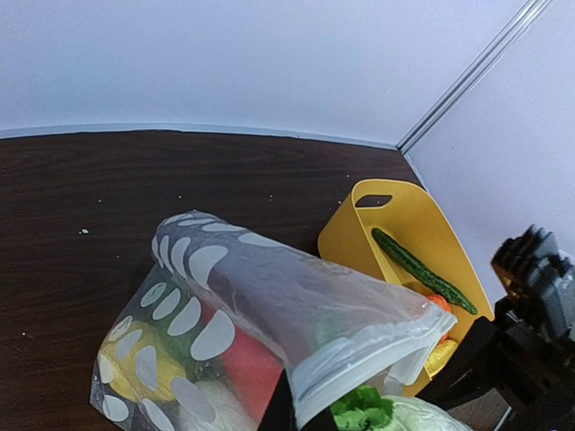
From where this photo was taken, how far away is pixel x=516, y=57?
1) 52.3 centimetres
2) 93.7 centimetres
1
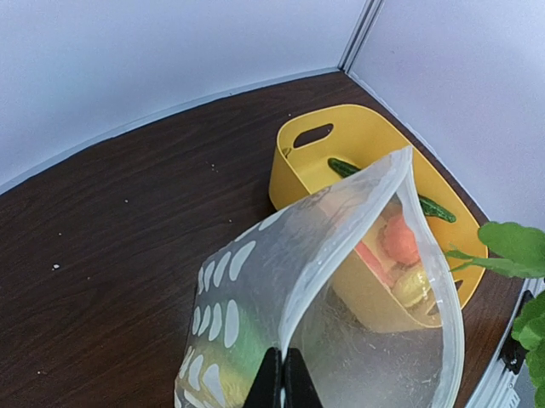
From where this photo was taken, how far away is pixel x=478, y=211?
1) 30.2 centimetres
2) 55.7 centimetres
2
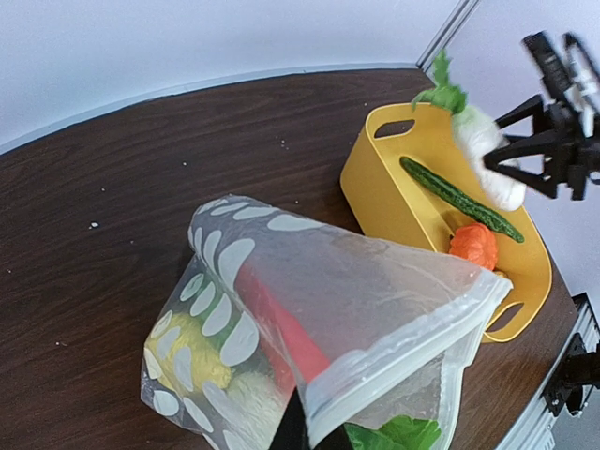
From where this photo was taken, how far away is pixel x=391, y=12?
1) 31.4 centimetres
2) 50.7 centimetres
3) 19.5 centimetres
2
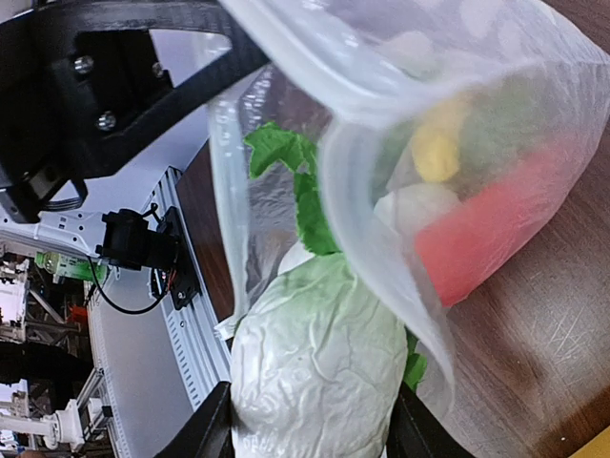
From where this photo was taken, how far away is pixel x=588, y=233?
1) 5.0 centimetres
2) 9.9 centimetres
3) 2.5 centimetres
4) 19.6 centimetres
4
